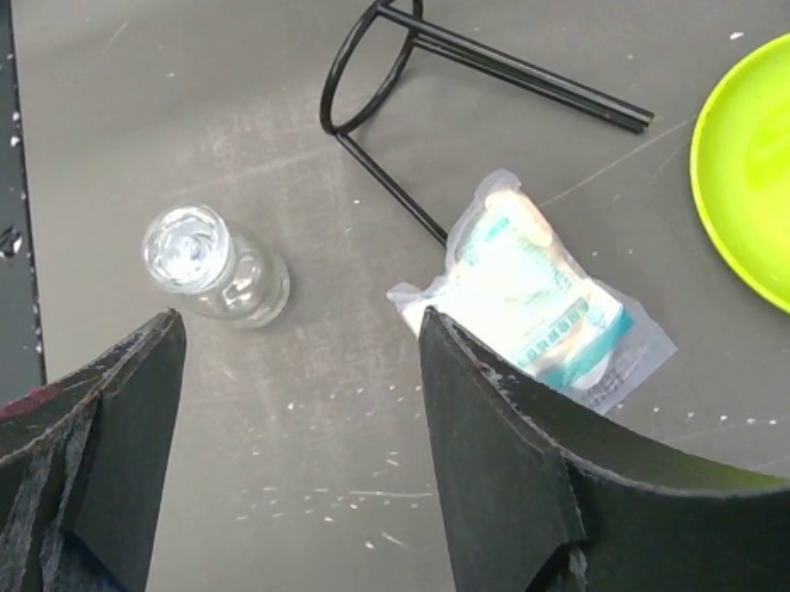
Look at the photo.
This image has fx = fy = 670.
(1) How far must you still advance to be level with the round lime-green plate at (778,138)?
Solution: Approx. 15.9 cm.
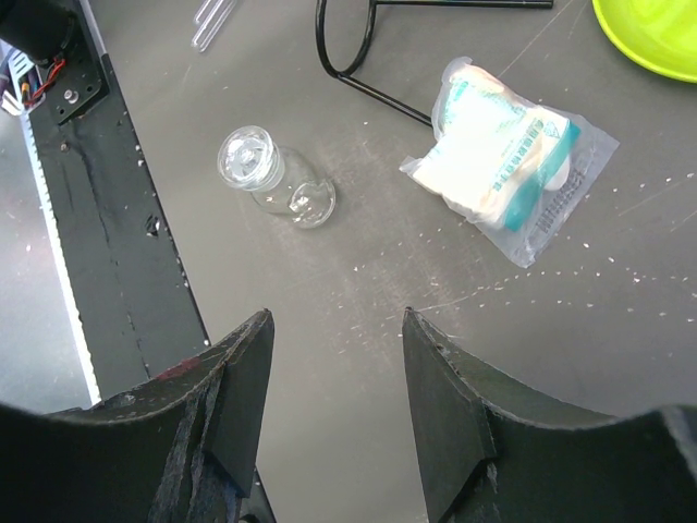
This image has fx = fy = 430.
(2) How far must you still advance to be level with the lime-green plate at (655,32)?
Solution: Approx. 19.5 cm.
